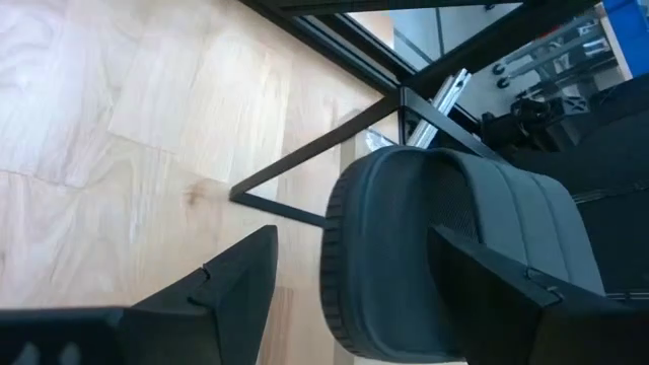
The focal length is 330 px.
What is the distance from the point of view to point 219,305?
61 millimetres

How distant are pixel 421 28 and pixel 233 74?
8.843 feet

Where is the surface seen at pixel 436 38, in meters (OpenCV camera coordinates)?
(0.924, -1.247, 2.750)

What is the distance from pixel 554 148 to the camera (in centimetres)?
56.2

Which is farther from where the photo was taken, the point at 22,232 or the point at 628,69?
the point at 628,69

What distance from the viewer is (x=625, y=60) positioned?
2.747 metres

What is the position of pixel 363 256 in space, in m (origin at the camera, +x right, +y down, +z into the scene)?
(0.012, 0.024, 0.112)

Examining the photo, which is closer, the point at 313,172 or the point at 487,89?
the point at 313,172

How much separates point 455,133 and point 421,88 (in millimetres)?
318

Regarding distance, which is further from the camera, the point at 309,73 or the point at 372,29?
the point at 372,29

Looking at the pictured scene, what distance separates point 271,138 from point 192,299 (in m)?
0.280

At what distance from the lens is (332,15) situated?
0.428 meters

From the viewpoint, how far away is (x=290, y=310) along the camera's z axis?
28.4 centimetres

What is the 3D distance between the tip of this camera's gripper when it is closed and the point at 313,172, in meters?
0.246

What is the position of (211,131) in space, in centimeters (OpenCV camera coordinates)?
(-10.2, -4.8, 28.9)

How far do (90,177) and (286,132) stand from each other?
179 mm

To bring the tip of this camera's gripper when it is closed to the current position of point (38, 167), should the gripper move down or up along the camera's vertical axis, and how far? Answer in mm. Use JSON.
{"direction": "up", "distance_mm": 30}

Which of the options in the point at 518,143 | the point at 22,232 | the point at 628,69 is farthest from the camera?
the point at 628,69

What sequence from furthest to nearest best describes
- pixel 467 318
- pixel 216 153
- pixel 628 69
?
pixel 628 69 > pixel 216 153 > pixel 467 318

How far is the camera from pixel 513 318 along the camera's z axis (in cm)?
6.6

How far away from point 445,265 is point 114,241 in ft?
0.707

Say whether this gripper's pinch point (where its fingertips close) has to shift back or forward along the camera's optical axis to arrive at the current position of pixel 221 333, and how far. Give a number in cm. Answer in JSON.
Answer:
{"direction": "back", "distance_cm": 4.7}

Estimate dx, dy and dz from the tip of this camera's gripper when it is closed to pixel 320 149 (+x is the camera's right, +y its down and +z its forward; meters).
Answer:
(-0.014, -0.040, 0.081)

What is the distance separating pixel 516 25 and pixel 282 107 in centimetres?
27.9

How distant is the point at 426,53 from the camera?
252.0 cm

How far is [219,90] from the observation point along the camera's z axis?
12.09 inches

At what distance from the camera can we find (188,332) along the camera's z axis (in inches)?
1.96
